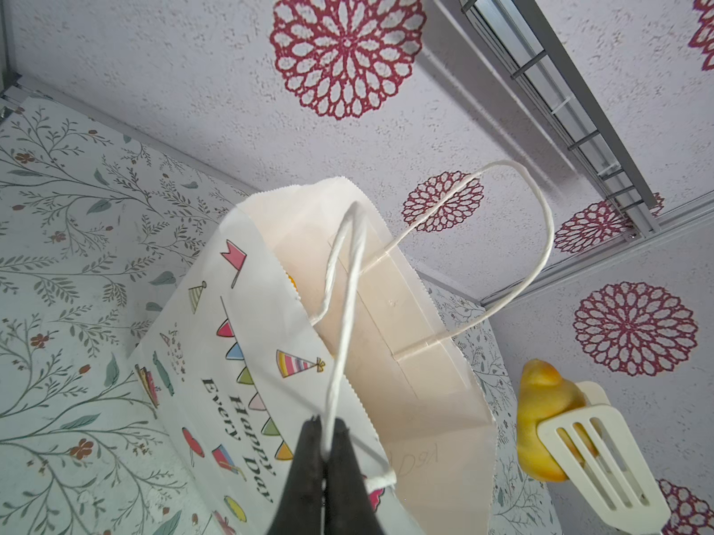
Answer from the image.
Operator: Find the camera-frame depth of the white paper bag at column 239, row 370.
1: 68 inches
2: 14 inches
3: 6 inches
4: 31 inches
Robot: 3
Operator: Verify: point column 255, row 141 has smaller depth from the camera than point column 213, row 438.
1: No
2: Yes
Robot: 1
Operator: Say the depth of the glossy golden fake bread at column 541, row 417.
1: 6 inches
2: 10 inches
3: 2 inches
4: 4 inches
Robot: 2
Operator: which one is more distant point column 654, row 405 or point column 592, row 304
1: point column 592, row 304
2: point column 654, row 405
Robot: 1
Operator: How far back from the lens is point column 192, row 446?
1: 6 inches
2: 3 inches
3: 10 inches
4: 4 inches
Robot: 3
